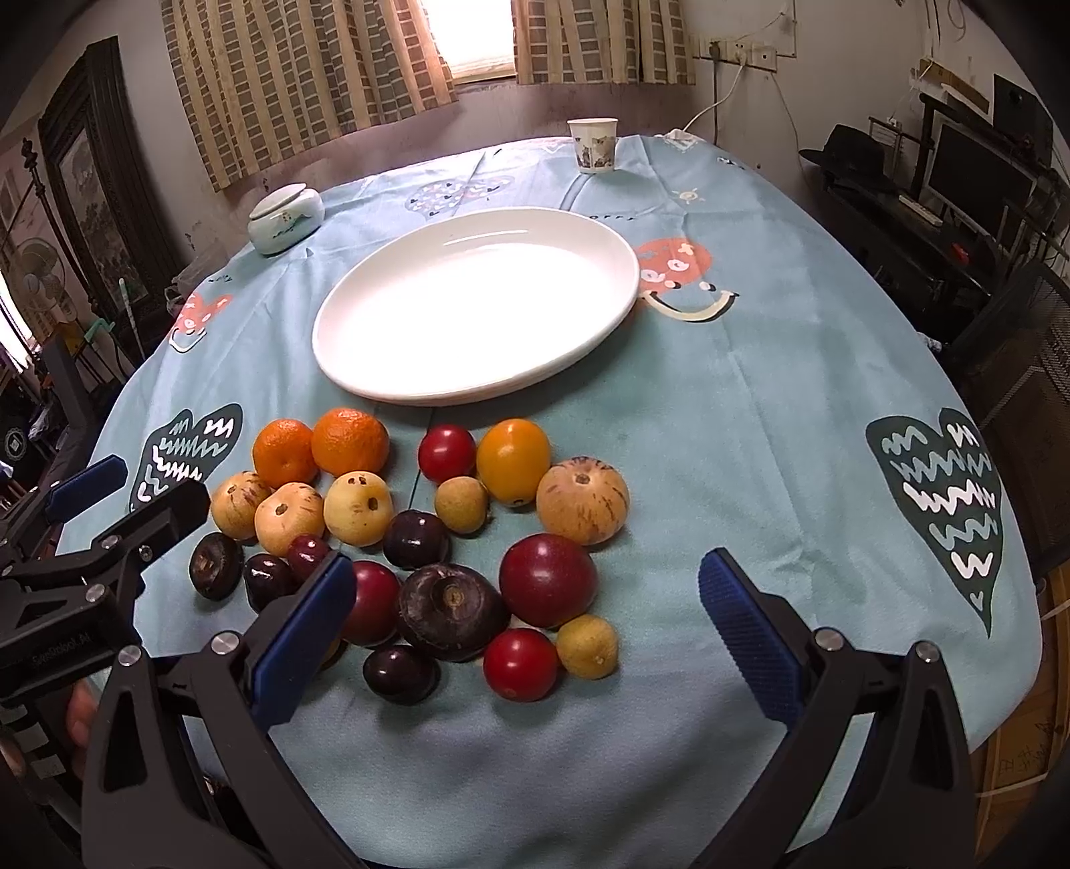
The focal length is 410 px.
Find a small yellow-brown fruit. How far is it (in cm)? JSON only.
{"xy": [581, 502], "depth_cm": 17.0}
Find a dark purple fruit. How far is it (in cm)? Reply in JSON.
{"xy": [451, 611], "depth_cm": 15.6}
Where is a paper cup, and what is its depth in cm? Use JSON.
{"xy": [592, 134], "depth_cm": 45.0}
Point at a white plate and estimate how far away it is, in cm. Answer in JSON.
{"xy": [477, 306], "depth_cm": 31.2}
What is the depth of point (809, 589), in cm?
14.9
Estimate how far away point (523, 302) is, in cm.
30.6
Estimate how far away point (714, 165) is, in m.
0.452
